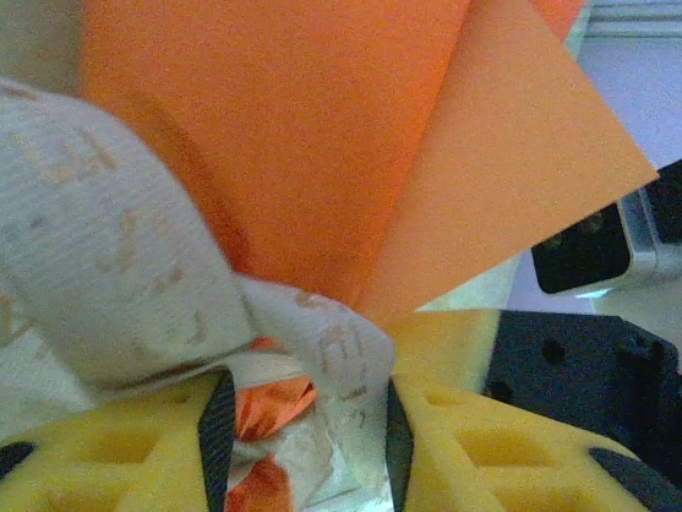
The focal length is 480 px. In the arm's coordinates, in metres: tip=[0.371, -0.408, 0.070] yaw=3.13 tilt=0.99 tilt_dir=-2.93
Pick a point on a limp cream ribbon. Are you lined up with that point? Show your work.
Limp cream ribbon: at (96, 243)
Where the gripper would land if lowered vertically: (293, 362)
Offset right in the image ≈ -0.035 m
Offset up in the image ≈ 0.036 m
Image right, in the arm's axes = (cos(yaw), sin(yaw)) = (cos(3.13), sin(3.13)) = (-1.000, 0.012)
Image up, in the arm's axes = (-sin(yaw), cos(yaw)) = (-0.012, -1.000)
Move = offset right × image right + offset up × image up = -0.035 × (-1.000, 0.012) + 0.036 × (-0.012, -1.000) = (0.035, -0.036) m
Goal = tip + move = (0.371, -0.408) + (0.035, -0.036) = (0.406, -0.444) m
Distance to move = √(0.035² + (-0.036)²) = 0.050 m
Lined up (within 0.02 m)? 0.050 ≥ 0.02, so no
